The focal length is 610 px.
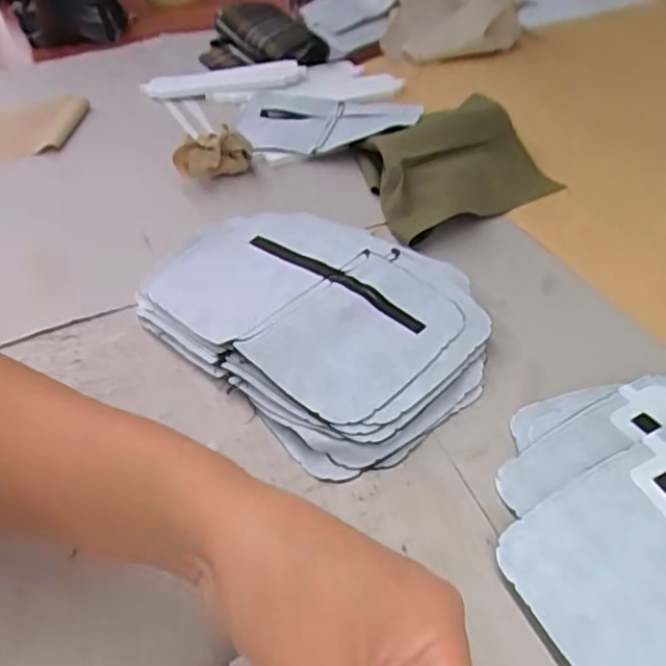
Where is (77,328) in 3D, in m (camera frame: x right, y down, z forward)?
(-0.179, -0.003, 0.430)

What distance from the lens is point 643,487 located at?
30.0 cm

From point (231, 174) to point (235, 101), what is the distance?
161mm

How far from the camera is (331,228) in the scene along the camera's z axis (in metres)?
0.473

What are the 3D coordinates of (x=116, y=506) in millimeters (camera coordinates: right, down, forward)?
(-79, 63, 225)

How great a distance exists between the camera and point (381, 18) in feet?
2.817

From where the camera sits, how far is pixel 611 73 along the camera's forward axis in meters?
0.529

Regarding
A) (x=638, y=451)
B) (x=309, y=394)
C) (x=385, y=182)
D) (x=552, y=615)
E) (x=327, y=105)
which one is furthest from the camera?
(x=327, y=105)

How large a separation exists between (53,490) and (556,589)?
0.221 m

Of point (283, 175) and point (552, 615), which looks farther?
point (283, 175)

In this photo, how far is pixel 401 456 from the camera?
0.345 m

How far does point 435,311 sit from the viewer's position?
400 mm

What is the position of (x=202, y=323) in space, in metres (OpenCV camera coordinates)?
(-0.085, -0.006, 0.401)

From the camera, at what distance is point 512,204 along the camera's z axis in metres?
0.537

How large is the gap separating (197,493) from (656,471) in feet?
0.742

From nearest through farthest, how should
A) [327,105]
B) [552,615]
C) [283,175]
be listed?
[552,615], [283,175], [327,105]

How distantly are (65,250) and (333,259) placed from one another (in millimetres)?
311

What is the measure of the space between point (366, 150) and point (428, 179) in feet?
0.290

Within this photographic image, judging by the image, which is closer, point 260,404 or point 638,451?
point 638,451

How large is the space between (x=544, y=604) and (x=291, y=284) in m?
0.243

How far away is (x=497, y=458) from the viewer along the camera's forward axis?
13.49 inches

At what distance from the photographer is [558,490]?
0.310 meters

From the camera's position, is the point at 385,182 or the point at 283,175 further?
the point at 283,175
